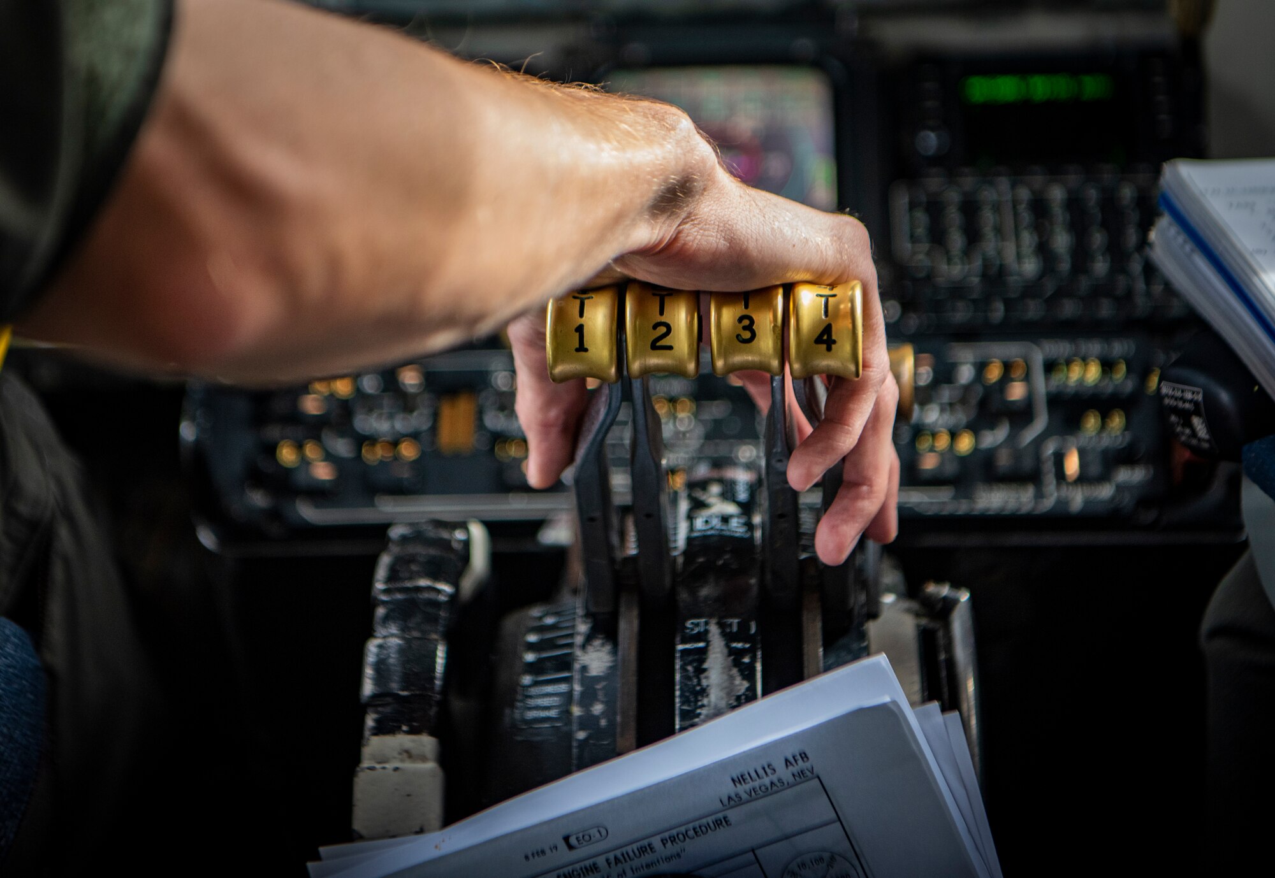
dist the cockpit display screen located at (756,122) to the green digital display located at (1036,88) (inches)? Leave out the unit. 8.9
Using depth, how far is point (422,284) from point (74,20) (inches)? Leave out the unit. 5.0
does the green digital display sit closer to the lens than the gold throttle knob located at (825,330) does no
